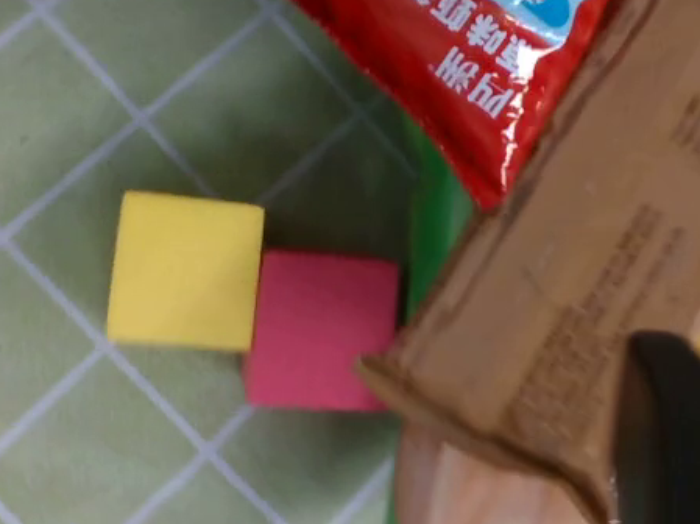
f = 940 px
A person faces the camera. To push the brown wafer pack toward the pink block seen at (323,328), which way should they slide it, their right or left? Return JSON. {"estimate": "right"}
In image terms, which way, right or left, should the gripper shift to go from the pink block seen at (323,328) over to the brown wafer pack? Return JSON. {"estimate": "right"}
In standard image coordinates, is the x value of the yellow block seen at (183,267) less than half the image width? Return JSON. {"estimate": "yes"}
